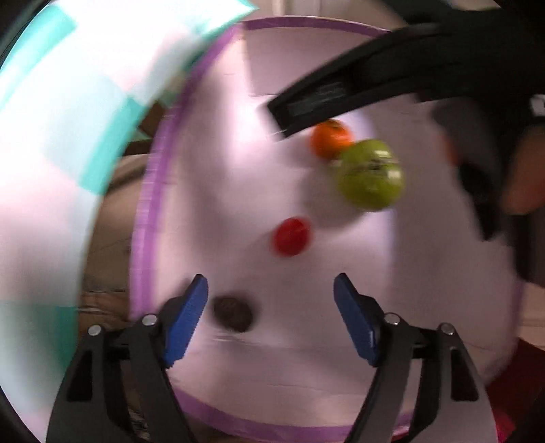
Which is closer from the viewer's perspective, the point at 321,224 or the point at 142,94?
the point at 142,94

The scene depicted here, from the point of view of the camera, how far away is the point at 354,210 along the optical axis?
19.8 centimetres

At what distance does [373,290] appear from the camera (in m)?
0.18

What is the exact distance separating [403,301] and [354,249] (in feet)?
0.26

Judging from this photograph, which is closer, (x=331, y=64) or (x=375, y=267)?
(x=331, y=64)

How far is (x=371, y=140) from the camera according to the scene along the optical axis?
155 millimetres

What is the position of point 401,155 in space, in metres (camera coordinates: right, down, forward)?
(0.156, -0.083, 0.208)

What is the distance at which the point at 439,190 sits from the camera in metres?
0.18

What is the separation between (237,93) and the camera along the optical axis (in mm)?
190

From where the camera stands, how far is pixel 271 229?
0.657 ft

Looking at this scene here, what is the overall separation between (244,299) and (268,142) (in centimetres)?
16.6

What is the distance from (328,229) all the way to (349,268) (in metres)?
0.04

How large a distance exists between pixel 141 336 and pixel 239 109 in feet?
0.73

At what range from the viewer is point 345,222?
0.645 ft

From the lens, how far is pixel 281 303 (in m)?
0.18

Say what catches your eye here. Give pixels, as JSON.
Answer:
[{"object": "white box", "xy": [150, 191]}]

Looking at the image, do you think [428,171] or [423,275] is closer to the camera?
[423,275]

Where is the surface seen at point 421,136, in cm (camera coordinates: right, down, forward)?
(19.7, -11.6, 20.8)
